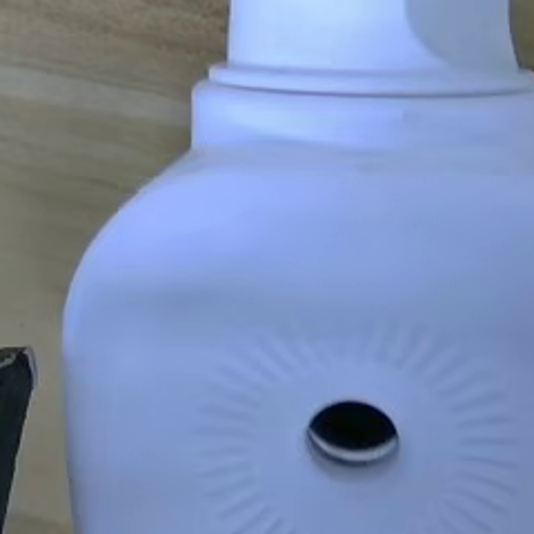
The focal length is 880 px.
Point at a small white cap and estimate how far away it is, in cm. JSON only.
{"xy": [401, 21], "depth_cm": 7.6}
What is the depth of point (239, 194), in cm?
7.5
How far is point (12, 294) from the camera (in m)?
0.136
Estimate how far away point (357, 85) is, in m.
0.076
